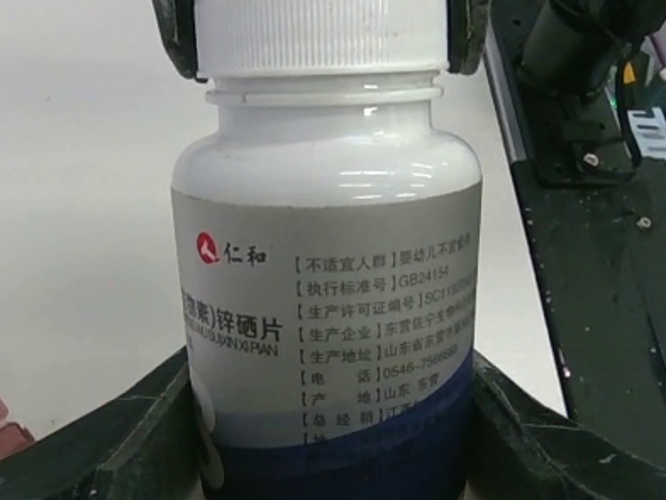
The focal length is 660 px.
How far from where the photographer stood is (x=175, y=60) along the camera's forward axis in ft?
0.344

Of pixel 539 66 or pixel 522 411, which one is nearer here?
pixel 522 411

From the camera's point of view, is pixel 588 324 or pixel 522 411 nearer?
pixel 522 411

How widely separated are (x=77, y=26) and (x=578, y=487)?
0.470 metres

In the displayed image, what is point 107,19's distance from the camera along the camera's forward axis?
465mm

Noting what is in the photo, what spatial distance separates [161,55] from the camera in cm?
45.5

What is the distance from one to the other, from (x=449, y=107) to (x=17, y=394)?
1.083 feet

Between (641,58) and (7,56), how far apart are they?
0.466 metres

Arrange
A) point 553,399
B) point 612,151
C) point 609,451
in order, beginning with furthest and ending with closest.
point 612,151 → point 553,399 → point 609,451

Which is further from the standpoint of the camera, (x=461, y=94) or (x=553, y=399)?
(x=461, y=94)

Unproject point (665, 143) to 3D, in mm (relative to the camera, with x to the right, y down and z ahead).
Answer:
(241, -77, 483)

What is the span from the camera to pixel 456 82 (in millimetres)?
487

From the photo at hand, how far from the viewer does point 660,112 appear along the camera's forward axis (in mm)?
502

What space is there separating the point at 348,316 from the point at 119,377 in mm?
270

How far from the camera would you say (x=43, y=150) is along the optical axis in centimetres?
39.9

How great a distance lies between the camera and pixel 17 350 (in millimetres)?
333

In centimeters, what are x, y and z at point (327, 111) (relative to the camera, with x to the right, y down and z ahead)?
(-0.1, -1.9, 9.2)

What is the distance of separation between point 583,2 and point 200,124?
0.796 feet

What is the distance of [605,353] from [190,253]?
0.341m

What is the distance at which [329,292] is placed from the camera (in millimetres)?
92

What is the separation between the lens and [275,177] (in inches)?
3.55

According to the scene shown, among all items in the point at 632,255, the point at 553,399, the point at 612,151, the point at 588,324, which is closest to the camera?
the point at 553,399

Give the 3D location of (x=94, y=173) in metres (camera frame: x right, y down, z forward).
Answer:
(-0.143, -0.045, 0.396)
